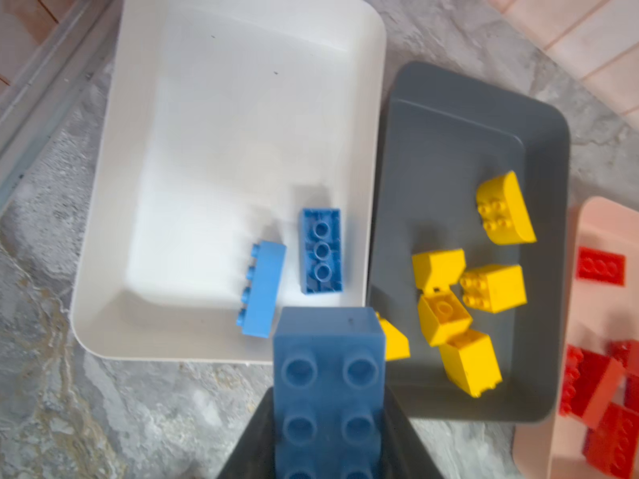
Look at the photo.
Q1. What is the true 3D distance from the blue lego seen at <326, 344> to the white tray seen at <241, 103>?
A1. roughly 22.2 centimeters

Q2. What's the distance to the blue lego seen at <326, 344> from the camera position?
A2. roughly 7.3 centimeters

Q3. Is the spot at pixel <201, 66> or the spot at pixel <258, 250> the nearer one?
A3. the spot at pixel <258, 250>

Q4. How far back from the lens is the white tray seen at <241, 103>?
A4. roughly 23.5 centimeters

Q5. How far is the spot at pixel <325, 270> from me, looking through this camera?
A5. roughly 21.7 centimeters

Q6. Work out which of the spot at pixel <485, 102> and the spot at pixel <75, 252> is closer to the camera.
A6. the spot at pixel <75, 252>

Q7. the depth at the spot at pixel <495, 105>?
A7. roughly 25.6 centimeters

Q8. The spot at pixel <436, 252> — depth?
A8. roughly 22.4 centimeters

